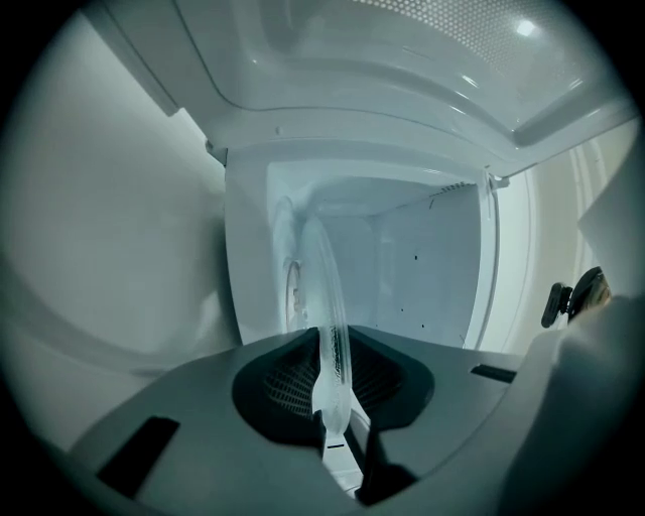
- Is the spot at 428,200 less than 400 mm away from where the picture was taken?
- yes
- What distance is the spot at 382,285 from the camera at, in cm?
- around 30.2 cm
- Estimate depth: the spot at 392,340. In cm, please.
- around 7.3 cm
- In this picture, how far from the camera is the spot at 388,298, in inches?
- around 11.0 in
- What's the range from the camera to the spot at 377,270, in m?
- around 0.321 m
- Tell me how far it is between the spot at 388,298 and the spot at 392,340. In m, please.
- around 0.229 m
